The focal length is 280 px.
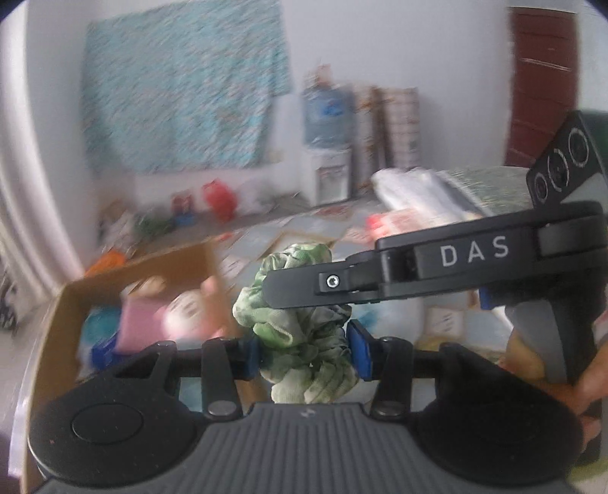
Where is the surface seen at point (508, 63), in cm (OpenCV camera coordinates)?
(187.4, -185.7, 170.1)

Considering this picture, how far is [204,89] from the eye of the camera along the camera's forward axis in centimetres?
146.0

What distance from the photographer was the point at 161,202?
69.11 inches

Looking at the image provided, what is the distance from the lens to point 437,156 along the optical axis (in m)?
2.049

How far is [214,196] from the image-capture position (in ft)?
5.539

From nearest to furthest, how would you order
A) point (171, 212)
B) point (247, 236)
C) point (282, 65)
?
point (247, 236) < point (282, 65) < point (171, 212)

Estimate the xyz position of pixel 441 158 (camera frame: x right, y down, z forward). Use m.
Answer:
(1.093, -0.842, 2.069)

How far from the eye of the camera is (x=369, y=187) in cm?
190.4

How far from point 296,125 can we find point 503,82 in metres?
2.042

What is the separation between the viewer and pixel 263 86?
5.058ft

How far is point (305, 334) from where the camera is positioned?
0.132m

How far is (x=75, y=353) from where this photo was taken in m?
0.305

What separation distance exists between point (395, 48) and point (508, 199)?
1.577 m

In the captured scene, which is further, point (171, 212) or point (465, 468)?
point (171, 212)

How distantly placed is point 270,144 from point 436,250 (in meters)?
1.879

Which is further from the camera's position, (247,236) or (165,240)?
(165,240)

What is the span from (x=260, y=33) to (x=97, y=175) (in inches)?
55.33

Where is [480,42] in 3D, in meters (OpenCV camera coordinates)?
(1.460, -1.853, 1.562)

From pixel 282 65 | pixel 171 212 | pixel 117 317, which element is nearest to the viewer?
pixel 117 317

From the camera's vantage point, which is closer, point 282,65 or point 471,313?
point 471,313

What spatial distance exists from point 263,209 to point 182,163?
24.49 inches

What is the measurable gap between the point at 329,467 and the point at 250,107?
188.2 cm

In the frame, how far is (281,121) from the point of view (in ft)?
5.565
